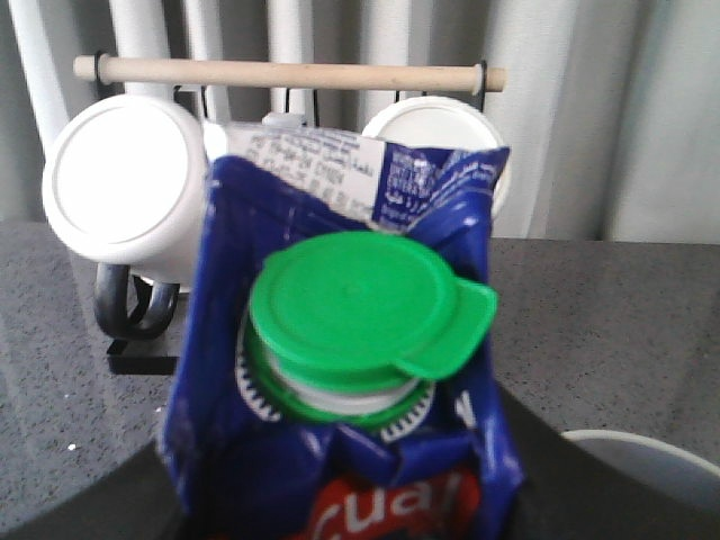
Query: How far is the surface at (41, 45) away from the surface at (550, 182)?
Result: 0.434 m
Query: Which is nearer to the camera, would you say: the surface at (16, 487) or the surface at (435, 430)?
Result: the surface at (435, 430)
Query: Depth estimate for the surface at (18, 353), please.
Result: 0.371 m
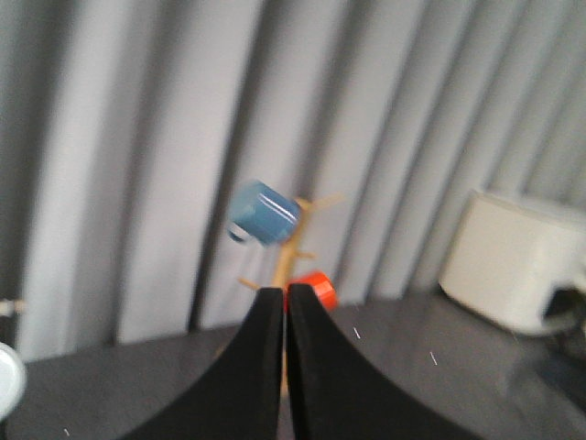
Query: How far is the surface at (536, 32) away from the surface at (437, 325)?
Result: 0.626 m
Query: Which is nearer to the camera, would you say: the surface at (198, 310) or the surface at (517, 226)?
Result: the surface at (198, 310)
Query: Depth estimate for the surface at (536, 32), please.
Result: 0.905 m
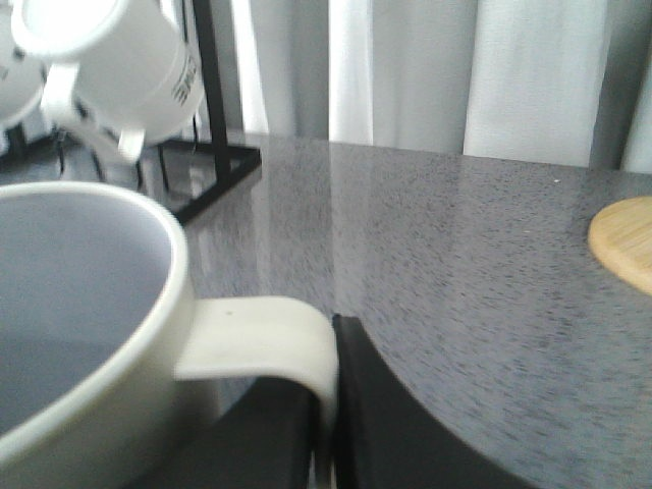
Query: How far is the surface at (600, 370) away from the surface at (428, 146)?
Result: 0.311 m
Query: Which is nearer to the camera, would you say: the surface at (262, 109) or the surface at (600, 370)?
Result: the surface at (600, 370)
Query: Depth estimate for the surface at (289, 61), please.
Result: 0.525 m
